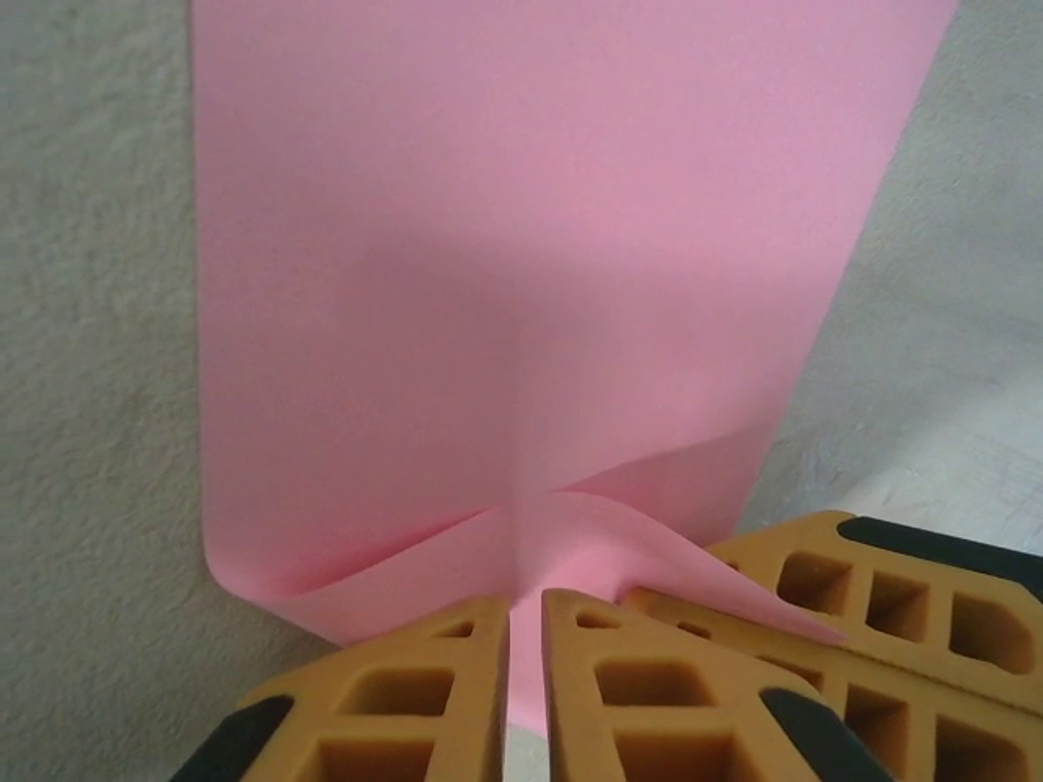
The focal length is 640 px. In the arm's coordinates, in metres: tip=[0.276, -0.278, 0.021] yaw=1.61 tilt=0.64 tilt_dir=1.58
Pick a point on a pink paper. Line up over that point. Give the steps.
Pink paper: at (527, 245)
Going straight down, the gripper lands at: (500, 597)
Gap right in the picture: about 0.004 m
Gap up in the picture: about 0.054 m
Picture right, in the arm's axes = (cos(yaw), sin(yaw)) = (cos(1.61), sin(1.61)) = (-0.039, 0.999)
Picture up, in the arm's axes = (-sin(yaw), cos(yaw)) = (-0.999, -0.039)
Move = gap right * picture right + gap up * picture up = 0.004 * (-0.039, 0.999) + 0.054 * (-0.999, -0.039) = (-0.054, 0.002) m
Target = tip + move = (0.276, -0.278) + (-0.054, 0.002) = (0.222, -0.276) m
Length of the move = sqrt((-0.054)^2 + 0.002^2) = 0.054 m
Lined up before moving (within 0.02 m)? 0.054 >= 0.02, so no
